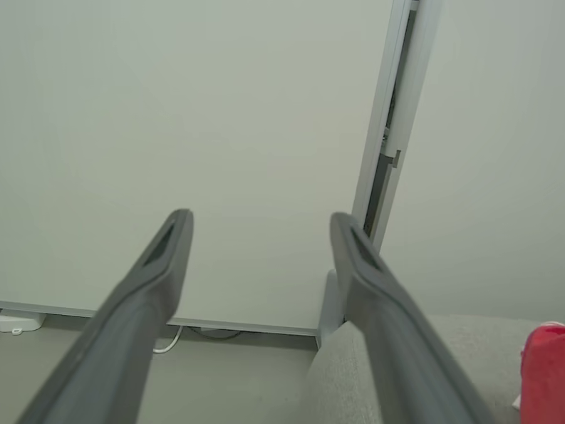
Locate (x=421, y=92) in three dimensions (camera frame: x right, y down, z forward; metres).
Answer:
(0.241, -0.209, 0.615)

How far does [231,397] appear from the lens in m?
0.702

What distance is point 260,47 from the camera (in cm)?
57.6

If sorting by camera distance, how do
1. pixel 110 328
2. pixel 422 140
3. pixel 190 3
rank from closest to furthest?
pixel 110 328, pixel 190 3, pixel 422 140

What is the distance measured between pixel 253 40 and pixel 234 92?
0.089 m

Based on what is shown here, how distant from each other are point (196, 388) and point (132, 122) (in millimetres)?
543

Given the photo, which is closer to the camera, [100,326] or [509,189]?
[100,326]

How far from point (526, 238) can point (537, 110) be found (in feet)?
0.858

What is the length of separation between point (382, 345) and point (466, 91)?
668mm

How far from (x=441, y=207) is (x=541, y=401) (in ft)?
1.660

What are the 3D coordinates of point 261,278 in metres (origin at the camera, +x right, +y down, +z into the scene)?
(-0.047, 0.142, 0.747)

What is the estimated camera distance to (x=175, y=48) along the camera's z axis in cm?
57.1

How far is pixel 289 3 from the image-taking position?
0.553m

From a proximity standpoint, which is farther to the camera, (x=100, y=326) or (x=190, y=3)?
(x=190, y=3)

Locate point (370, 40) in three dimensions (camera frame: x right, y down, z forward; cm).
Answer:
(14.5, -28.7, 57.9)

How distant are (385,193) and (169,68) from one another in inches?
18.10

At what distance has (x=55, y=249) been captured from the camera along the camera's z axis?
704 millimetres

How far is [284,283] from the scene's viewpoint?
0.755 metres

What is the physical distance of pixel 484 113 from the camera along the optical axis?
0.633 meters

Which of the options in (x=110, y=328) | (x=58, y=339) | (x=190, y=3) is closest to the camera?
(x=110, y=328)

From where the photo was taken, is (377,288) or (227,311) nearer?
(377,288)

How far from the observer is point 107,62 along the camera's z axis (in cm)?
57.4

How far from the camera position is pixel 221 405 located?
681mm
